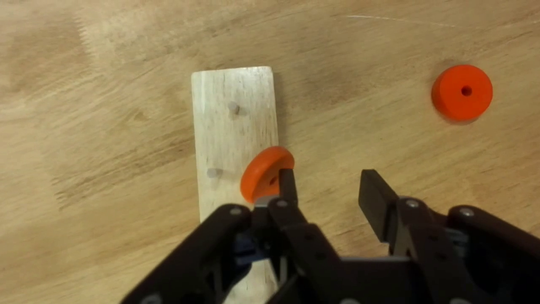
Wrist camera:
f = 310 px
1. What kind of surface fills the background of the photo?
A light wood-grain surface
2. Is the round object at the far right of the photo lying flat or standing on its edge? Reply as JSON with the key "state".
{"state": "lying flat"}
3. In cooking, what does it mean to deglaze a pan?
It means adding liquid to a hot pan to loosen and dissolve the browned bits stuck to the bottom.
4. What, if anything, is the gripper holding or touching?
One of its black fingers appears to be touching a tilted orange disc.
5. How far is the worktop at pixel 102,101 from me, looking through this camera, in inches?
The estimated depth of the worktop at pixel 102,101 from the camera is 8.4 inches.
